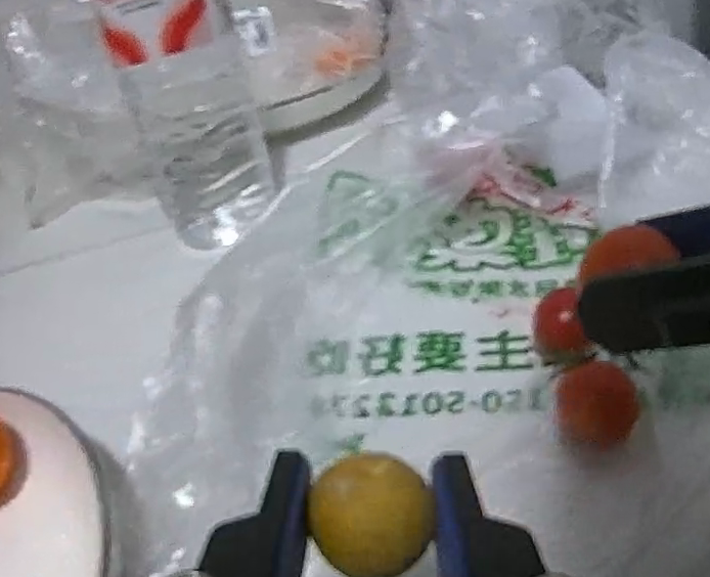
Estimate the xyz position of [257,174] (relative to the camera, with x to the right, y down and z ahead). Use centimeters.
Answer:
(-5.1, -6.0, 32.5)

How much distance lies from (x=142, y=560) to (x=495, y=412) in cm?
13.4

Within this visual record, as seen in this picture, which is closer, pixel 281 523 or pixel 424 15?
pixel 281 523

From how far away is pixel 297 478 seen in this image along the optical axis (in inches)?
4.22

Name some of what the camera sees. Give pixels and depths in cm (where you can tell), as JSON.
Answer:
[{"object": "printed plastic bag", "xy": [453, 312], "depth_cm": 26.3}, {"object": "tomato", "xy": [624, 253]}, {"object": "white plate", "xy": [34, 537], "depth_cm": 19.5}, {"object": "yellow-green round fruit", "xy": [371, 519], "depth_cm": 10.1}, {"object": "water bottle", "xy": [177, 36]}]

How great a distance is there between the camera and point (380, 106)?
444 mm

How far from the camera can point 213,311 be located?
0.202 meters

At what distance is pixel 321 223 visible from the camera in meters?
0.281

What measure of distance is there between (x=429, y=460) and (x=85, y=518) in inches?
4.74

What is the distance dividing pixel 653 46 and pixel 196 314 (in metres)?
0.253

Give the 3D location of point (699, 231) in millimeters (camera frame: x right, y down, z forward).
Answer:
(86, -15, 140)

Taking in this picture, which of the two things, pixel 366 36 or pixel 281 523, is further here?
pixel 366 36

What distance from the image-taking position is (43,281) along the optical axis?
344 mm

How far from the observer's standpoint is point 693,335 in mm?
110

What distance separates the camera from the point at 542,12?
0.281 metres

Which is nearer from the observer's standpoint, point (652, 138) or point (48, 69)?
point (652, 138)

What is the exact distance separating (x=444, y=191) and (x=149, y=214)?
0.196 metres

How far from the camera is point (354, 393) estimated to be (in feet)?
0.780
